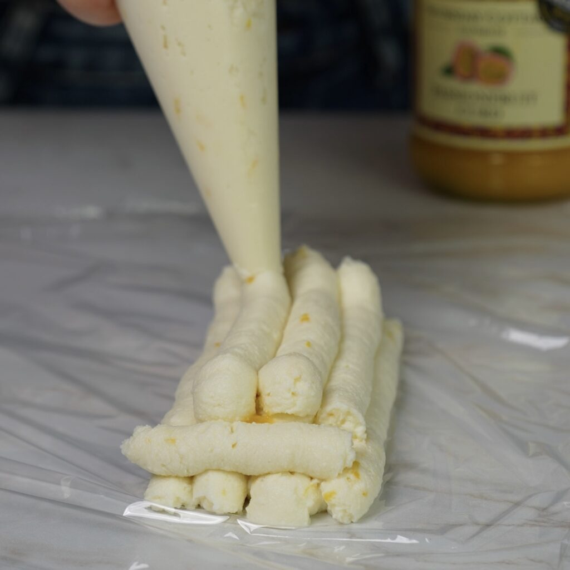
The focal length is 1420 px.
Measure the width of the stacked cream log from the image. I need it in cm. Answer in a sentence.
Answer: A grasp on the stacked cream log requires a jaw opening of about 7.8 cm.
